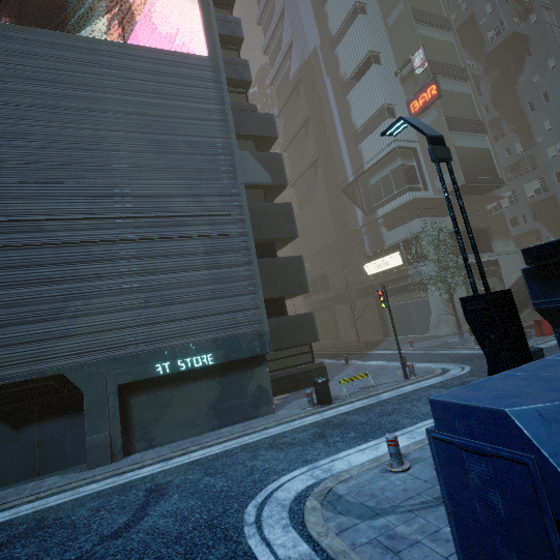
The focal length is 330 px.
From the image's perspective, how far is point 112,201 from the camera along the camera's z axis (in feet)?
37.3

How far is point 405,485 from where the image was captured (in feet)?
20.2

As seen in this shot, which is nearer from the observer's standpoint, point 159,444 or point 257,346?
point 159,444

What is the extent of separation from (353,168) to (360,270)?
1132 cm

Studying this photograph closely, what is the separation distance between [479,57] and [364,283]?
1338 inches

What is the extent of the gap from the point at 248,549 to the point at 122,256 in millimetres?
9176

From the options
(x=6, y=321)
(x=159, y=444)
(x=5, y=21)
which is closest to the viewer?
(x=6, y=321)

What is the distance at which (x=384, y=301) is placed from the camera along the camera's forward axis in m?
14.5

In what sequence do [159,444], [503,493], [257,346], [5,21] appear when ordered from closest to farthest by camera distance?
[503,493]
[159,444]
[257,346]
[5,21]

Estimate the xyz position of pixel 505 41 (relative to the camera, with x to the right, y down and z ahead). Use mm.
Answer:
(25675, -27235, 37033)

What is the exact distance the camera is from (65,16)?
1120 inches

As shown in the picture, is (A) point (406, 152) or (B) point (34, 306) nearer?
(B) point (34, 306)

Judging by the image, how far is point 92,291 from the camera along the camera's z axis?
10.6 meters

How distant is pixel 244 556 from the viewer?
16.4ft

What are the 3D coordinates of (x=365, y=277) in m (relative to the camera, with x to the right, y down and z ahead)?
(9.31, -0.34, 36.55)

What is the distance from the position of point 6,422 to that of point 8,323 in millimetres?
2954

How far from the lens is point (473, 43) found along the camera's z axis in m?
42.6

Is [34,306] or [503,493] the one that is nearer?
[503,493]

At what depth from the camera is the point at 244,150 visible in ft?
58.9

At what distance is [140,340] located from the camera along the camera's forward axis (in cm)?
1093

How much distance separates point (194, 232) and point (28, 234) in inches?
205

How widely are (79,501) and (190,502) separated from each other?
3.09 meters

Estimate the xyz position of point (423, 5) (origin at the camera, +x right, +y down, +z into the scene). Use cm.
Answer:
(1448, -2775, 3229)
